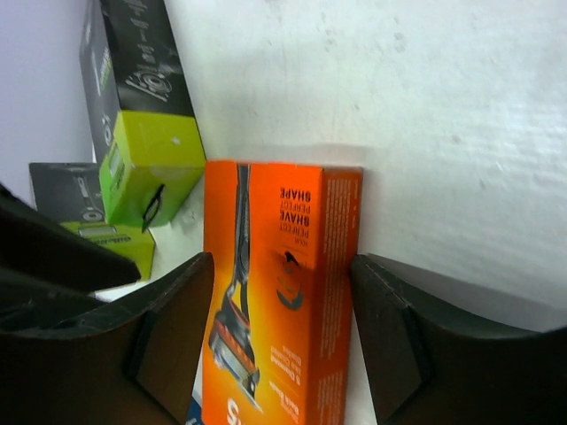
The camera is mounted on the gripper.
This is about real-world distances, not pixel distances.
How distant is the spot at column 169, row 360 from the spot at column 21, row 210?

0.144 m.

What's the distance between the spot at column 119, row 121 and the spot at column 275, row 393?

0.202 m.

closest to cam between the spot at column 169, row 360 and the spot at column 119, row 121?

The spot at column 169, row 360.

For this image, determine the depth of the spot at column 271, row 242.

0.158 m.

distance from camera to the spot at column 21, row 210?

0.183 m.

